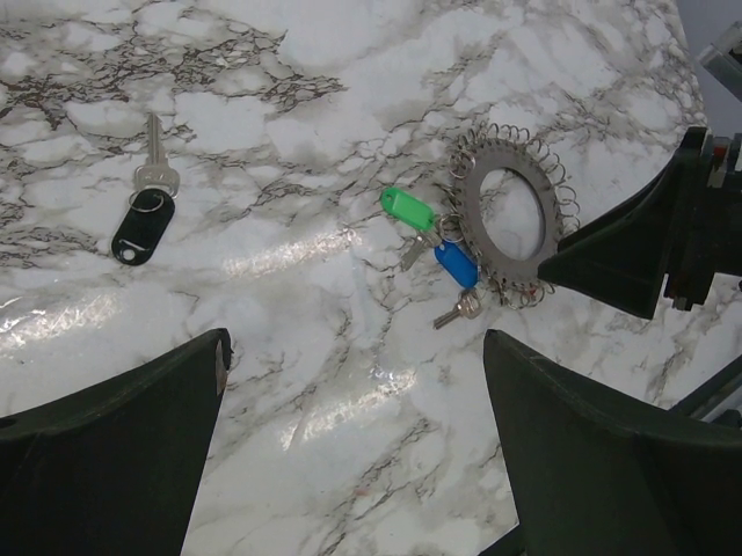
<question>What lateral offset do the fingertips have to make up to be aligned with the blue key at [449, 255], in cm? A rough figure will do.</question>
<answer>Roughly 7cm right.</answer>
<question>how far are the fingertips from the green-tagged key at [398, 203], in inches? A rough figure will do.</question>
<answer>Close to 9in.</answer>
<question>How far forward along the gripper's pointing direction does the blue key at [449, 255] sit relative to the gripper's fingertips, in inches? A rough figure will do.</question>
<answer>Something like 7in.</answer>
